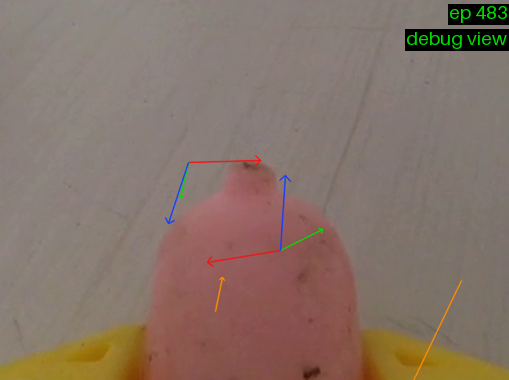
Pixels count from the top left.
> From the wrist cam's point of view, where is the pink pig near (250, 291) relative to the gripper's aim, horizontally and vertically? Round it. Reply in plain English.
0 cm left and 2 cm up in the gripper frame.
